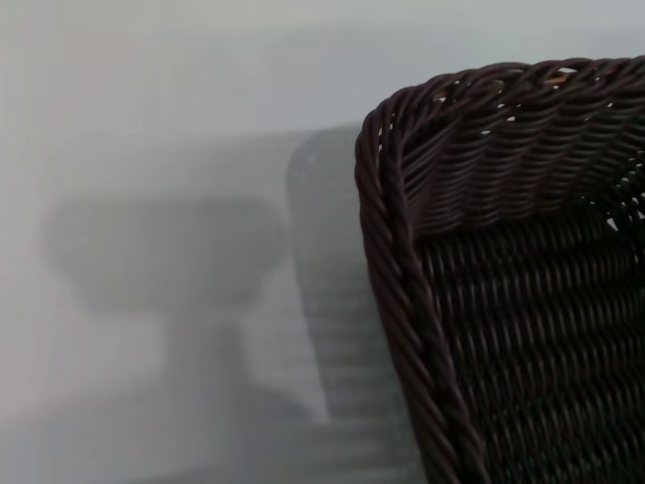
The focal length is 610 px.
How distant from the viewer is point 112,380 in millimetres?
266

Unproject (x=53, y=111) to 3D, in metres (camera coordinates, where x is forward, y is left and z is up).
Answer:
(0.305, 0.129, 0.066)

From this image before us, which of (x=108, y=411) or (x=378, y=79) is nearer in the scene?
(x=108, y=411)

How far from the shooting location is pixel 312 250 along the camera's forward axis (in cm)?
30.8

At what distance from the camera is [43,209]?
287 mm

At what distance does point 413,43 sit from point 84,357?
0.254 metres

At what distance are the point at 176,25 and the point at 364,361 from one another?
0.679ft

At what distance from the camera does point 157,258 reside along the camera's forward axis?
0.948 feet

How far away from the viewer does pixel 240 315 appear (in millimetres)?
288

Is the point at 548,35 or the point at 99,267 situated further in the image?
the point at 548,35

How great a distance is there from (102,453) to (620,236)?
28.3 cm

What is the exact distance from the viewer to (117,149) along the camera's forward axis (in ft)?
1.000

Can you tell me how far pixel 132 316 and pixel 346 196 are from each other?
0.405 feet

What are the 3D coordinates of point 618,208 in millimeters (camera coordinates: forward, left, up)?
(340, -166, 20)

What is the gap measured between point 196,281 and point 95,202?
61 millimetres

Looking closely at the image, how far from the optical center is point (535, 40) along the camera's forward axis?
39.4cm

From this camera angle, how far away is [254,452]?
0.268 m

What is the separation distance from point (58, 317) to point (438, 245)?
182 millimetres

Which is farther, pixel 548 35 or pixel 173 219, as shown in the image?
pixel 548 35

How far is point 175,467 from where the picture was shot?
259 millimetres

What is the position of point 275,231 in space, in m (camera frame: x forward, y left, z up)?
(0.307, 0.020, 0.007)
